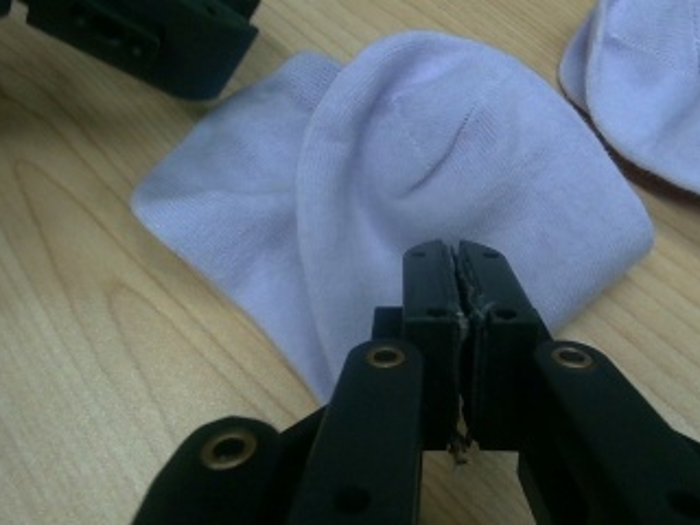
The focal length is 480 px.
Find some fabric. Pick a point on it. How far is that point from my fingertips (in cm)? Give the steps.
Where the fingertips would meet: pixel (439, 289), depth ≈ 11.2 cm
Fabric: pixel (397, 152), depth ≈ 10.6 cm
Forward = object depth − fingertip depth = 10.6 − 11.2 = -0.6 cm
Right of the fingertips ≈ -1.0 cm
Down from the fingertips ≈ -3.1 cm
Distance = √(forward² + right² + down²) = √((-0.6)² + (-1.0)² + (-3.1)²) = 3.3 cm
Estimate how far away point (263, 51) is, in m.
0.151
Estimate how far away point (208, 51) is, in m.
0.109
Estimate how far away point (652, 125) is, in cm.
12.9
